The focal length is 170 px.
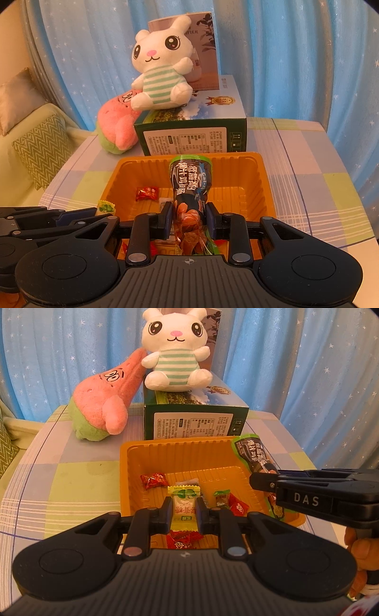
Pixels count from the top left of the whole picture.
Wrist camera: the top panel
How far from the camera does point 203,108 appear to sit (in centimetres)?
31.6

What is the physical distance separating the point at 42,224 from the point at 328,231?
420 millimetres

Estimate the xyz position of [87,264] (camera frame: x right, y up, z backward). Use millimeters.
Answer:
(-36, -35, -48)

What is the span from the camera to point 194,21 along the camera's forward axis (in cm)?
27.4

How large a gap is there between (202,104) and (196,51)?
12.3cm

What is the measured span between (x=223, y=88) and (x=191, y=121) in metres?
0.159

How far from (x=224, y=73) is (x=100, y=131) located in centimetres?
39.5

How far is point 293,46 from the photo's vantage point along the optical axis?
1.290ft

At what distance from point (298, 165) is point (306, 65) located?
329 mm

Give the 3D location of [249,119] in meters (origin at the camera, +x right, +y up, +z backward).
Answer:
(0.185, 0.134, -0.506)

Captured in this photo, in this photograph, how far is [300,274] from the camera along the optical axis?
4.2 centimetres

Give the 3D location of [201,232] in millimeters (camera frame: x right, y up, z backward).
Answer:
(9, -50, -123)

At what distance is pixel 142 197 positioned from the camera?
33.5 centimetres

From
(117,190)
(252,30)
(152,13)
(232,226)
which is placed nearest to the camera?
(232,226)

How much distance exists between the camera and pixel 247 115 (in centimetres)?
54.0

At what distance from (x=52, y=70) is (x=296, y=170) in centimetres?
147.7

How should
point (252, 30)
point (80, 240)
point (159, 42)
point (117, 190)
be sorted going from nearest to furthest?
point (80, 240), point (159, 42), point (117, 190), point (252, 30)

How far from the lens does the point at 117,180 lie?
0.311m

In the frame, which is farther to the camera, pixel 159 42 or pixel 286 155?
pixel 286 155

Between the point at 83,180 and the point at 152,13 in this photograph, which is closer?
the point at 83,180

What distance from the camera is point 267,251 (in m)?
0.068

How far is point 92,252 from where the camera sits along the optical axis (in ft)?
0.178

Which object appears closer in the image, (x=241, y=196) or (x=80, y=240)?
(x=80, y=240)
